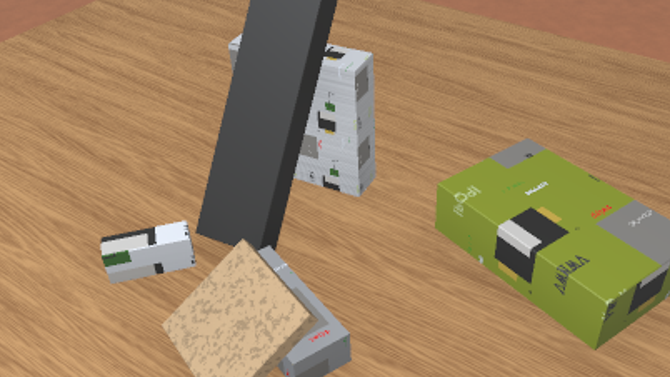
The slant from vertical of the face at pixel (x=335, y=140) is 0 degrees.
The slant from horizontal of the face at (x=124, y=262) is 90 degrees.
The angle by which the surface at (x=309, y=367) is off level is 89 degrees.
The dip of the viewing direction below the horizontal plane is 38 degrees.
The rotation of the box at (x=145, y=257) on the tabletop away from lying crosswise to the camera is 15 degrees.
